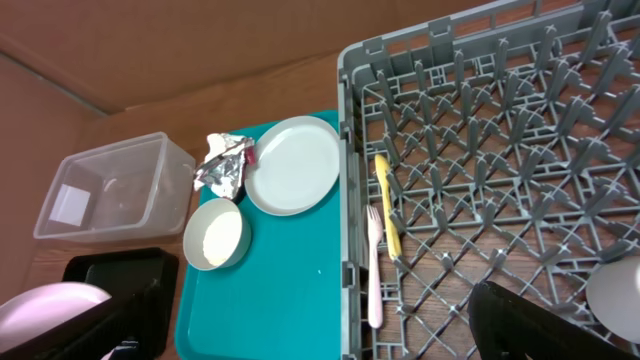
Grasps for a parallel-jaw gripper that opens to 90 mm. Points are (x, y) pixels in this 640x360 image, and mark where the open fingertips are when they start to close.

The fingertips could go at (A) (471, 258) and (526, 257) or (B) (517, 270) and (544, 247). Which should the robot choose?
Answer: A

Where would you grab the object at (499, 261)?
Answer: [[491, 245], [502, 271]]

